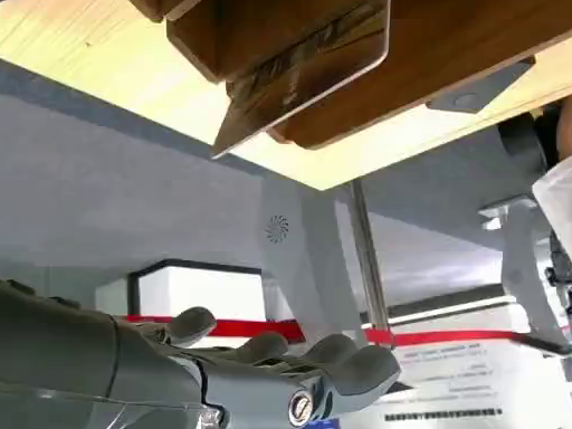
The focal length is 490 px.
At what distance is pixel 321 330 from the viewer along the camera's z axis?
135.4 centimetres

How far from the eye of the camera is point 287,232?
148.4 centimetres

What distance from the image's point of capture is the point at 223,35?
6.14 inches

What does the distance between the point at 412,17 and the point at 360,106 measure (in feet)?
0.10

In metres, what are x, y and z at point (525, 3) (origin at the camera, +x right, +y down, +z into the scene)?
(0.064, -0.056, 0.131)

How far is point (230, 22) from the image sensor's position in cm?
15.5

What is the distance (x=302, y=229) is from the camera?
4.751 feet

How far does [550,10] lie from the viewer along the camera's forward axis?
0.13 meters

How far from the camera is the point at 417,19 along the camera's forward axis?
0.15 meters

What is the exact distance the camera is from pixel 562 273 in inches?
68.72

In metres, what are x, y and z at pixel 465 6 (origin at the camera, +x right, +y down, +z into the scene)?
(0.052, -0.060, 0.141)

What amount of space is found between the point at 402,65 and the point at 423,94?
1.3 centimetres

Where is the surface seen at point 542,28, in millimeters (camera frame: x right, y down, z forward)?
(66, -48, 127)

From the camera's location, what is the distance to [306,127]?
16.6 centimetres
